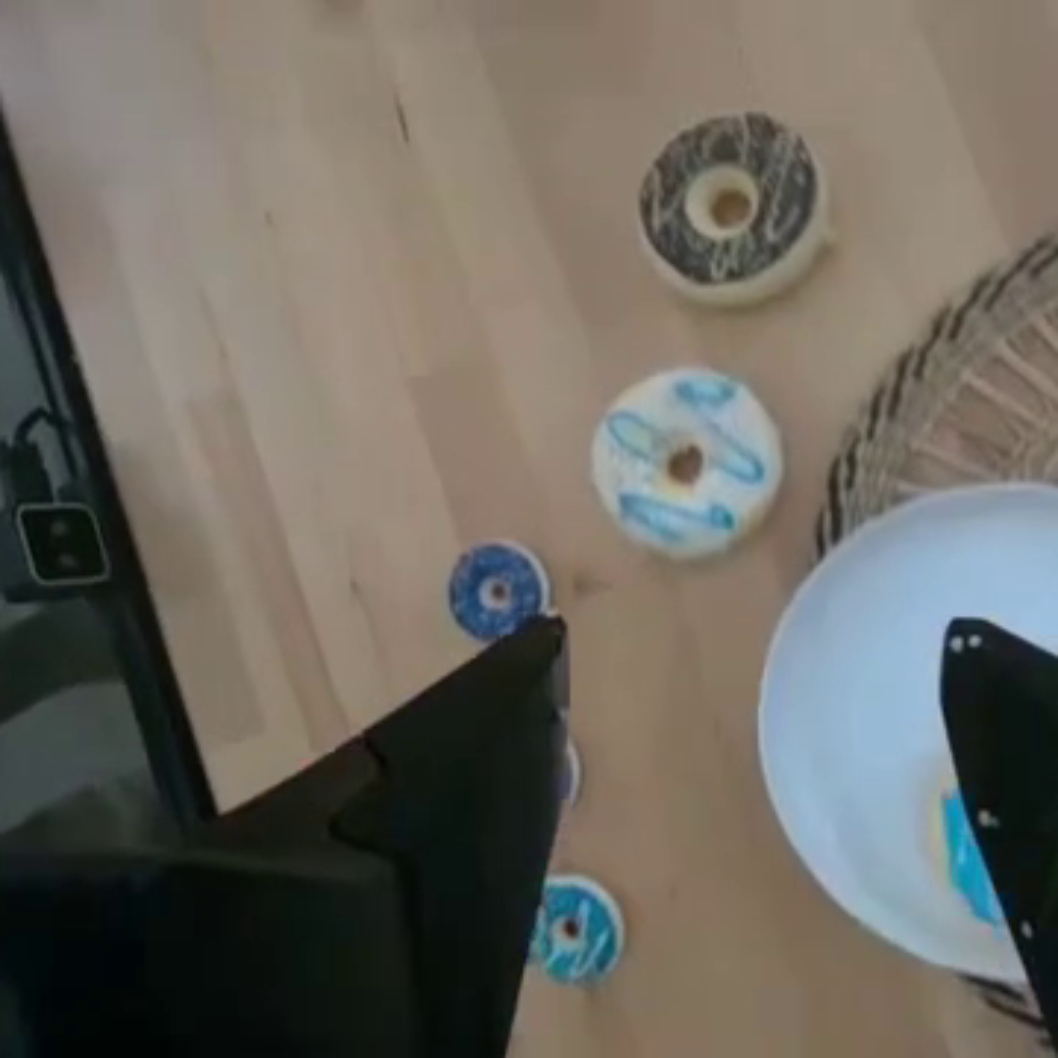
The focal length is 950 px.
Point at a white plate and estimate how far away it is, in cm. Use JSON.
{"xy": [1033, 556], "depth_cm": 37.7}
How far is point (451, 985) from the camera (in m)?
0.075
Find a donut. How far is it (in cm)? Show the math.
Pixel: (686, 442)
Edges: (620, 396), (751, 527)
Span in the image = √((751 − 620)² + (527 − 396)²) = 185 px
Actual span ≈ 8.1 cm
Depth = focal length × actual span ÷ span in the image = 950 × 8.1 ÷ 185 = 41.6 cm
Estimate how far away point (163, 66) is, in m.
0.508
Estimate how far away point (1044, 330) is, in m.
0.391
